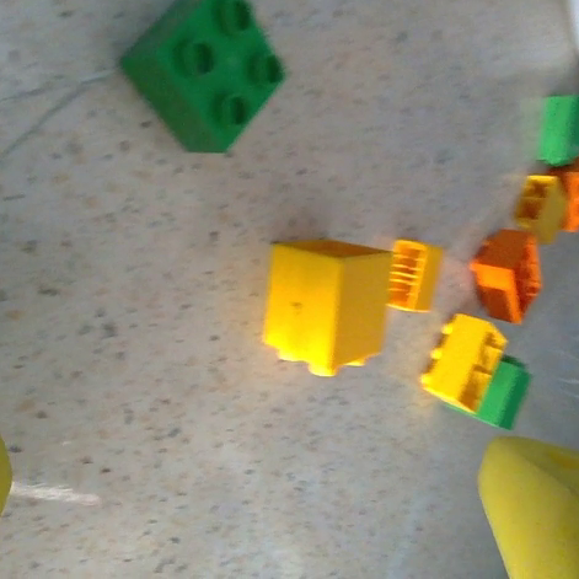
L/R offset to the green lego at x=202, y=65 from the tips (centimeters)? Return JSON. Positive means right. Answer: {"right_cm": -1.1}
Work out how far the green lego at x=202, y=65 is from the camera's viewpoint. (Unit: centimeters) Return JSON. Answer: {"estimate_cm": 11.8}
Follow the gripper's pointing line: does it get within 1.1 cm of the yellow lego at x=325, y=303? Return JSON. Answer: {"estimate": false}
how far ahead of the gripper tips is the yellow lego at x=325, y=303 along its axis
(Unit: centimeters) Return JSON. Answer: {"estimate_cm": 7.1}
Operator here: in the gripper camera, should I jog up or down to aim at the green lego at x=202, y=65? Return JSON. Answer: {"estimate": "up"}
